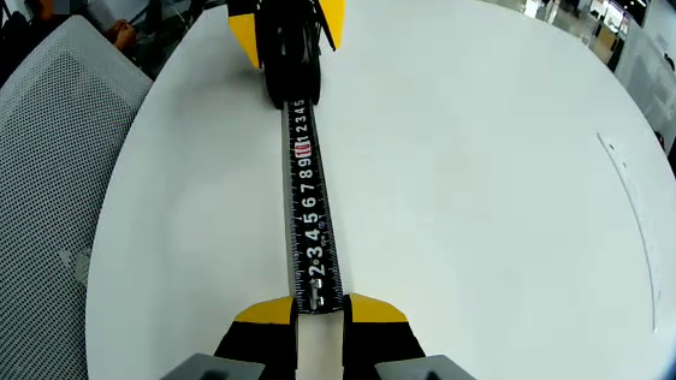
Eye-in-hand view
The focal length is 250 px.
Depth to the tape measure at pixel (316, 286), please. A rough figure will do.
12 cm from the camera.
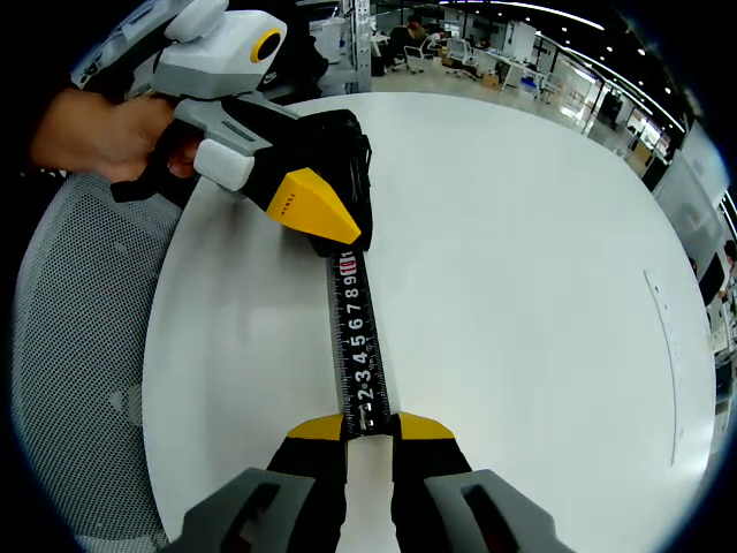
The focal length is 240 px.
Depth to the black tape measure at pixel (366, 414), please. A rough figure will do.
10 cm from the camera.
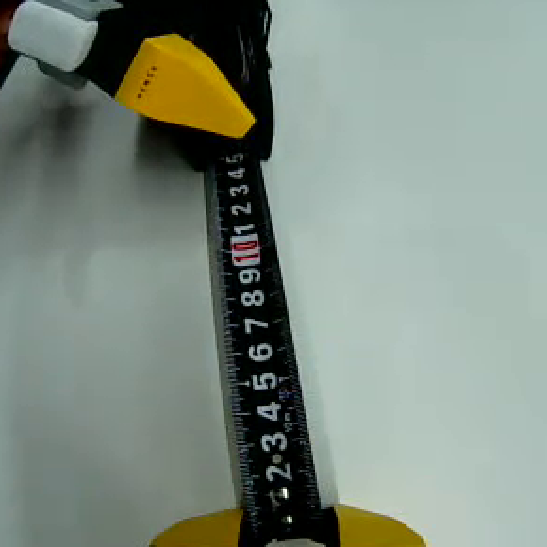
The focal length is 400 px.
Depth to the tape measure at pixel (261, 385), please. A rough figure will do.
12 cm from the camera.
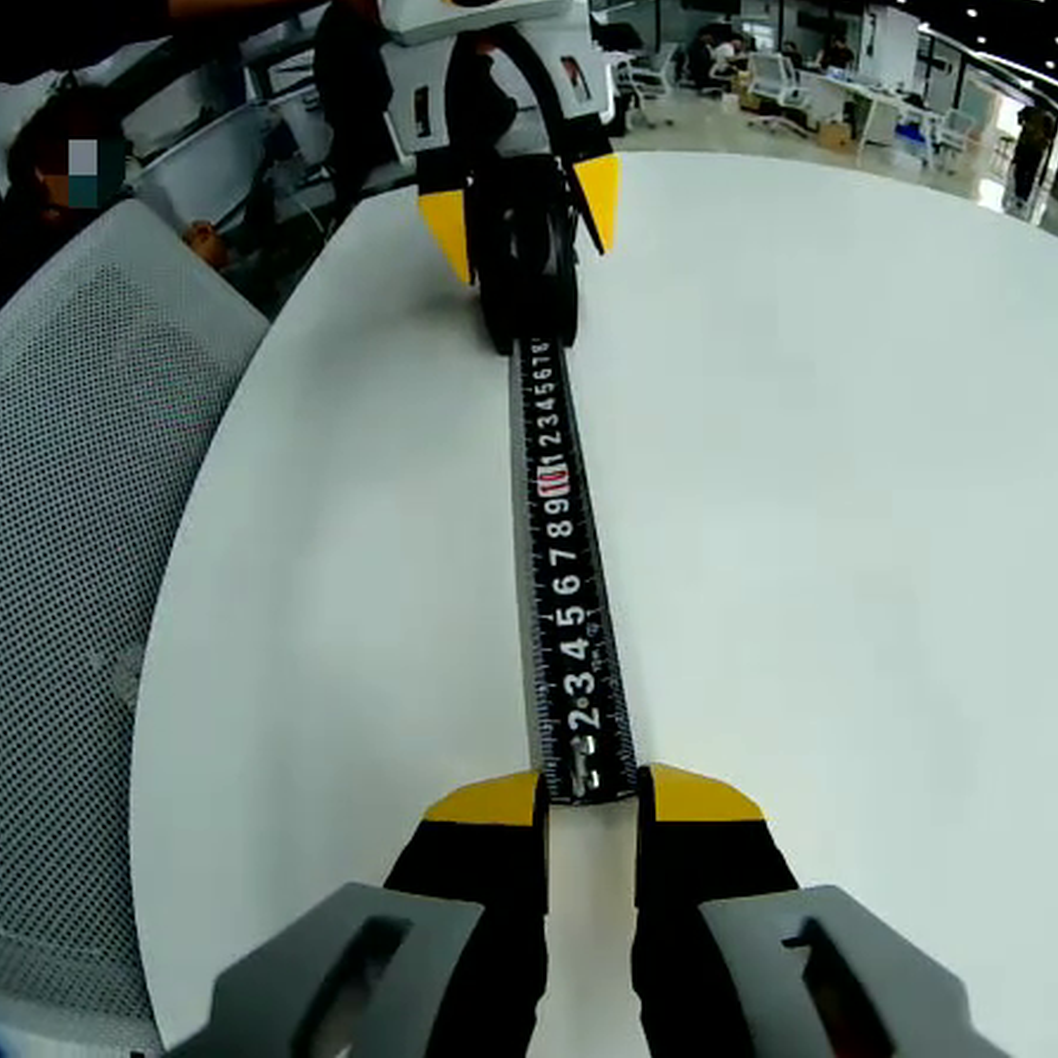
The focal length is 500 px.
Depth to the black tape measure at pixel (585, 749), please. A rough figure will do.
12 cm from the camera.
